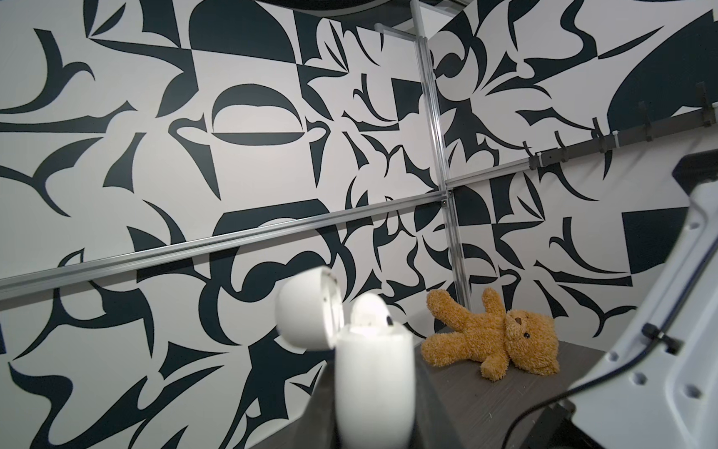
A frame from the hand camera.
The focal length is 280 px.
the spot at pixel (x=580, y=97) distance from the white charging case at (x=374, y=383) ... 83.6 cm.
point-to-point distance the spot at pixel (x=682, y=57)–the spot at pixel (x=90, y=153) ... 111.1 cm.
closer to viewer the white charging case at (x=374, y=383) vs the spot at pixel (x=580, y=97) ... The white charging case at (x=374, y=383).
proximity winner the spot at pixel (x=90, y=153) vs the spot at pixel (x=198, y=4) ... The spot at pixel (x=90, y=153).
closer: the spot at pixel (x=250, y=432) or the spot at pixel (x=55, y=318) ... The spot at pixel (x=55, y=318).
